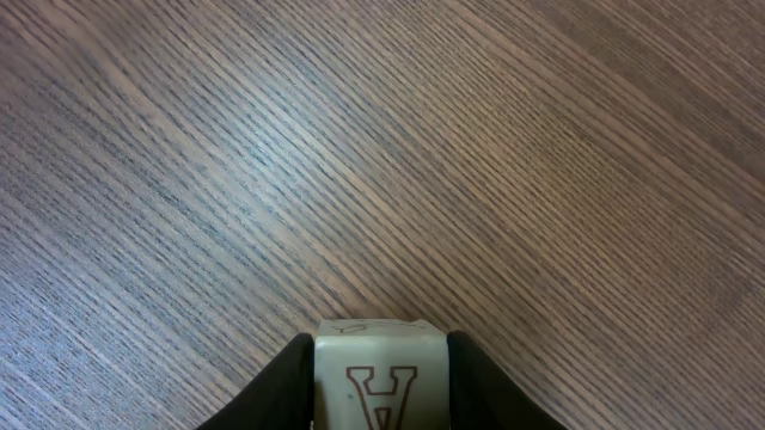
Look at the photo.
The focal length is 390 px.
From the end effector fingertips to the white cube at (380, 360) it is 0.010 m.
